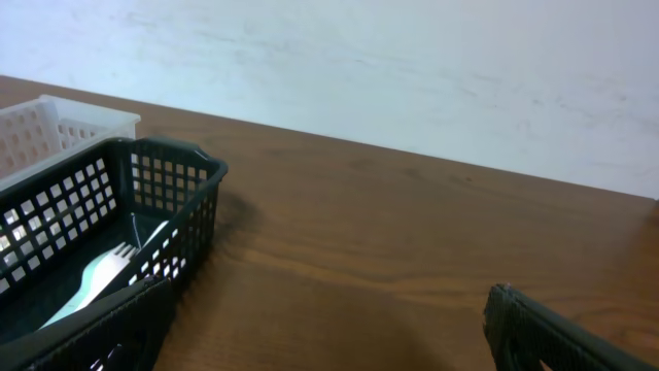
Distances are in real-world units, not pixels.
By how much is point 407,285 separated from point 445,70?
1.193 feet

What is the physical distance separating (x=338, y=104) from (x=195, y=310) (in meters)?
0.41

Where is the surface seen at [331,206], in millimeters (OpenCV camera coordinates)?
(6, 29, 431)

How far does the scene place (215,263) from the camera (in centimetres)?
32.1

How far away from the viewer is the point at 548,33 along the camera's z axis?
0.49 meters

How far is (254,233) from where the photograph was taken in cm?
36.5

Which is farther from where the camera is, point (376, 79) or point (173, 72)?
point (173, 72)

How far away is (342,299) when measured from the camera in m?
0.31

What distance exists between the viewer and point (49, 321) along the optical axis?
0.23 metres

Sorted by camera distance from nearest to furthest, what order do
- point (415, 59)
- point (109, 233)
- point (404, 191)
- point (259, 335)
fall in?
1. point (259, 335)
2. point (109, 233)
3. point (404, 191)
4. point (415, 59)

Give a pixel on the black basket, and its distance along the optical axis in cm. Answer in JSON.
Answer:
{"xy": [154, 191], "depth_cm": 34.2}

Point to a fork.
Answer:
(108, 270)

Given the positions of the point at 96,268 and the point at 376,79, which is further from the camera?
the point at 376,79

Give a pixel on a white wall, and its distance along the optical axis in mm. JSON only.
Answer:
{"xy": [413, 71], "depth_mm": 539}

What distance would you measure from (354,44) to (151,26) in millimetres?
339

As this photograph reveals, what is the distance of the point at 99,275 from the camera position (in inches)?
10.68

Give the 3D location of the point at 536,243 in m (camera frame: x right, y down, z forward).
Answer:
(0.271, 0.077, 0.427)

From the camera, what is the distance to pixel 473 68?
1.725 feet

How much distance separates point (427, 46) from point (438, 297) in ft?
1.24

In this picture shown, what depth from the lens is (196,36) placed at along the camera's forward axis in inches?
21.72
